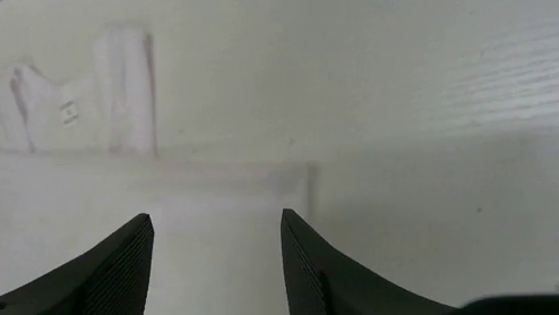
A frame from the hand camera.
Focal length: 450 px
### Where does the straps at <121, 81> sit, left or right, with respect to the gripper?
Left, I think.

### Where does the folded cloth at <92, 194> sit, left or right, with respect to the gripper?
Left, I think.

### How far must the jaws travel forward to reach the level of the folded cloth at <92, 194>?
Roughly 11.0 cm ahead of the tips.

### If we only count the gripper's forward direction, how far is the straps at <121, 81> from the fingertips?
Around 15.6 cm forward.

